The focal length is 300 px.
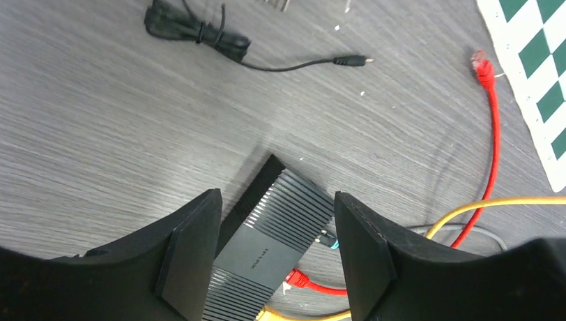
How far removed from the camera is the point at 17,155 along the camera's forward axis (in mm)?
173

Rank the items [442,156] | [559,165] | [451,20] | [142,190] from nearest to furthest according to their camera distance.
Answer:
[142,190] → [451,20] → [442,156] → [559,165]

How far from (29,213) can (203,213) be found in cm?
14.7

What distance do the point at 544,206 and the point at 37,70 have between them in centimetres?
57.2

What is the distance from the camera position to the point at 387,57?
24.3 centimetres

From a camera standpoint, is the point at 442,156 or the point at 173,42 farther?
the point at 442,156

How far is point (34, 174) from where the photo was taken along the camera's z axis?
179 millimetres

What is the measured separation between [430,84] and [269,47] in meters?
0.156

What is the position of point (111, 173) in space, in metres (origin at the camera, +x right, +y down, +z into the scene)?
(-0.112, 0.008, 0.195)

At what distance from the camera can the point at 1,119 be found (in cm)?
16.5

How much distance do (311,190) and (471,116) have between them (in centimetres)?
19.9

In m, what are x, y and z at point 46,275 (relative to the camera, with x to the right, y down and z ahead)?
(-0.034, 0.016, 0.043)

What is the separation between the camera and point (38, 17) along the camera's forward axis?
0.514ft

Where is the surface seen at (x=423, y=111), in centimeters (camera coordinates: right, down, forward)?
(13.0, -4.5, 27.7)

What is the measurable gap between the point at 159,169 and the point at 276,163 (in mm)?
82

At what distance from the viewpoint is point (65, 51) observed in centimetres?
16.5

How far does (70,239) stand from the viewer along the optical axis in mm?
199

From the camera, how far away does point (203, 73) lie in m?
0.196

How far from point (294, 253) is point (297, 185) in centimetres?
5.9

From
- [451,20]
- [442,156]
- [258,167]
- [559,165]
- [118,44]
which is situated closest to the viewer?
[118,44]

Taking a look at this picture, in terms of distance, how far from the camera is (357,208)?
0.113 meters

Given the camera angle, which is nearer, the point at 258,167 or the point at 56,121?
the point at 56,121

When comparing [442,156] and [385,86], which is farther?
[442,156]
